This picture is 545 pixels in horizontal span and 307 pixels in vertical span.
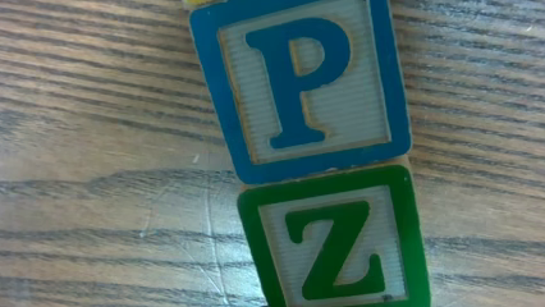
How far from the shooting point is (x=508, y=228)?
0.096 metres

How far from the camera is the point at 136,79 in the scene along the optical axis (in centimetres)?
10.2

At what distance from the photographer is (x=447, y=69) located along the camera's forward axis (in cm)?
8.8

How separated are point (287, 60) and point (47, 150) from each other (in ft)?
0.265

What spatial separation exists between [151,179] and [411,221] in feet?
0.225

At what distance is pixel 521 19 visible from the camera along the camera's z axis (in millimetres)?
83

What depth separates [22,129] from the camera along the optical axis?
113 millimetres

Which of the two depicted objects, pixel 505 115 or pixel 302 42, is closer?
pixel 302 42

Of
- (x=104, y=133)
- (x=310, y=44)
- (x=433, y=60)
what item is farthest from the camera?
(x=104, y=133)

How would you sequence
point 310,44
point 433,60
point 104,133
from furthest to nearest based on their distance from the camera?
1. point 104,133
2. point 433,60
3. point 310,44

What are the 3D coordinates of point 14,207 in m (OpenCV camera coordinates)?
(-0.076, 0.016, 0.122)

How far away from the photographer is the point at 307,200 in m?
0.071

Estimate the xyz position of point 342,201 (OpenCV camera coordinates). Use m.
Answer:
(0.012, 0.008, 0.071)

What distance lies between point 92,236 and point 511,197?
0.364 ft

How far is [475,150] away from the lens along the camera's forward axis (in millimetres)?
92

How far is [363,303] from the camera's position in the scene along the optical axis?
7.6cm

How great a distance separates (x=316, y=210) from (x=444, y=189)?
0.041 metres

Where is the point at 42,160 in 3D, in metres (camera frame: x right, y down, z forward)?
(-0.063, 0.002, 0.115)

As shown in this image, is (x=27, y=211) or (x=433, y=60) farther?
(x=27, y=211)

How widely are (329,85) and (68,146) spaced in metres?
0.079

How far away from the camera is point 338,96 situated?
65 mm

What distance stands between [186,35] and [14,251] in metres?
0.089

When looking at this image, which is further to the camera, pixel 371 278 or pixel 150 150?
pixel 150 150
